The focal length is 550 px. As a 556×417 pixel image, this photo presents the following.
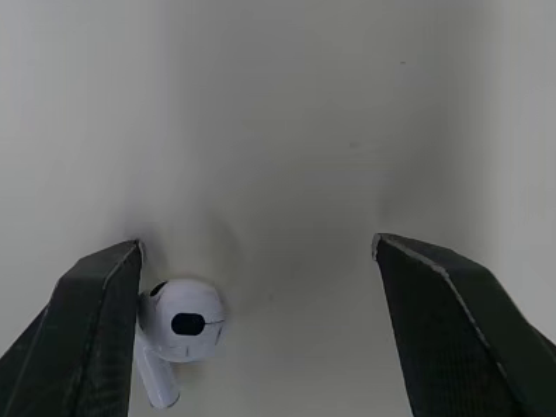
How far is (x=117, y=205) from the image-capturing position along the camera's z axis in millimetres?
97

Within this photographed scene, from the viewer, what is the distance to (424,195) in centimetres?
10.6

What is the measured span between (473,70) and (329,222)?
1.42 inches

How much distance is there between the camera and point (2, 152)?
0.090 metres

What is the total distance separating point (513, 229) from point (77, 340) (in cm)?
8.4

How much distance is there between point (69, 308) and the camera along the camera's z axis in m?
0.070

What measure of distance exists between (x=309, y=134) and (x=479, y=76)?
31mm

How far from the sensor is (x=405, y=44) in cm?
9.5

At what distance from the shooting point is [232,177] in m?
0.098

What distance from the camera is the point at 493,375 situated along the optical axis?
0.217 ft

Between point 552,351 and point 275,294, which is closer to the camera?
point 552,351

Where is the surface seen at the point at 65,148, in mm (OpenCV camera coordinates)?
(-37, -10, 92)

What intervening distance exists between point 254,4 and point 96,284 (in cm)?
5.0

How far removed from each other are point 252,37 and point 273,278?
4.4 centimetres

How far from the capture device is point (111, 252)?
0.089 metres

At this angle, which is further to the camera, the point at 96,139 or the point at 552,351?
the point at 96,139

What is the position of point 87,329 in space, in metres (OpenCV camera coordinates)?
(-0.023, 0.015, 0.066)

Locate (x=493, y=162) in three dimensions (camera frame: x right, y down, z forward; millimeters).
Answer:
(39, -9, 106)

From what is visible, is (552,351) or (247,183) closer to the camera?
(552,351)

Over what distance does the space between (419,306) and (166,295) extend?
0.043 meters

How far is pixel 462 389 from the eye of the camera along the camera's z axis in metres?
0.072
